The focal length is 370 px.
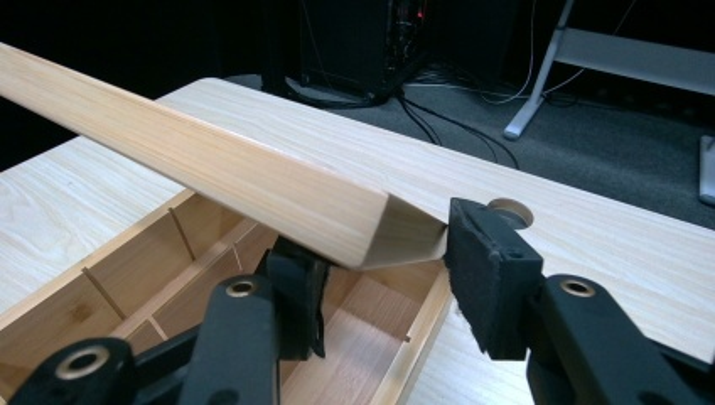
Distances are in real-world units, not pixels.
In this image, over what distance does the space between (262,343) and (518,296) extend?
49 millimetres

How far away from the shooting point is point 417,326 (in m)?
0.217

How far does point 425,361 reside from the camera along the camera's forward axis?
0.898 ft

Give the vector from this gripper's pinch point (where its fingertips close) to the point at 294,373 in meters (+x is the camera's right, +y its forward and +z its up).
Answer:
(-0.055, 0.155, -0.119)

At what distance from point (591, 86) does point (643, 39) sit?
398mm

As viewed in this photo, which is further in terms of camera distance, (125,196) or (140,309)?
(125,196)

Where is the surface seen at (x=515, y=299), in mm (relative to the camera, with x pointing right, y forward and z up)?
(31, 72, -19)

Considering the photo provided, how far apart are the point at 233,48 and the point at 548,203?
5.509 feet

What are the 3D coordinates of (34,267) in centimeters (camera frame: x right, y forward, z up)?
(-30.1, 34.0, -6.1)

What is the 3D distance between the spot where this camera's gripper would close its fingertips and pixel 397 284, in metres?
0.210

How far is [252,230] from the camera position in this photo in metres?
0.275

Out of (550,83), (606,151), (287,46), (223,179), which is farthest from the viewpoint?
(550,83)

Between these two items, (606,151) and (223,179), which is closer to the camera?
(223,179)

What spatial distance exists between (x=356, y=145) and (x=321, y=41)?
1466 mm

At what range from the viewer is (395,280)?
0.310 metres

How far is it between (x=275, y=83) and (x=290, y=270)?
163.5 centimetres

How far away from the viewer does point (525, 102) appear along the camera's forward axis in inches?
76.99

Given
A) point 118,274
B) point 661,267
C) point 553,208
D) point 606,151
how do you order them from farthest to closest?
point 606,151 > point 553,208 > point 661,267 > point 118,274

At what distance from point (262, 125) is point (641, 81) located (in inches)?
88.00

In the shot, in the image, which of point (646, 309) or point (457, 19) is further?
point (457, 19)

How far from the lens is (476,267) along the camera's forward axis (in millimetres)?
79

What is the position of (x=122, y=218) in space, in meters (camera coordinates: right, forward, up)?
(-0.250, 0.388, -0.017)

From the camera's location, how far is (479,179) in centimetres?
44.5

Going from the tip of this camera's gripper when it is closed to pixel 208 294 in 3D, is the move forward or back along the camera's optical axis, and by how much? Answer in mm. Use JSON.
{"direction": "forward", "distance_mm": 144}

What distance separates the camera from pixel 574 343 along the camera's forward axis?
0.055 meters

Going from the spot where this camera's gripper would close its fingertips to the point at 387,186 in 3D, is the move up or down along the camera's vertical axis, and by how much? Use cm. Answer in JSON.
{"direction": "up", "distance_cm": 2.5}

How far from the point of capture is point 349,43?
1.730 meters
